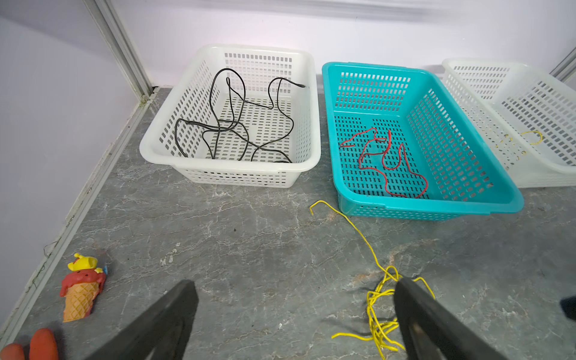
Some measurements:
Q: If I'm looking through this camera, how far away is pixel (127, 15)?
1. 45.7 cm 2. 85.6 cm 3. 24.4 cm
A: 1.
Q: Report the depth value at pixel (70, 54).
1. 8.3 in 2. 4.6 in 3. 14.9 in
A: 3.
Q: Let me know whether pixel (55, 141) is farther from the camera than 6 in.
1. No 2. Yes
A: 2.
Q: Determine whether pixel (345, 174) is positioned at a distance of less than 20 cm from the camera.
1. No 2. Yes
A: 1.
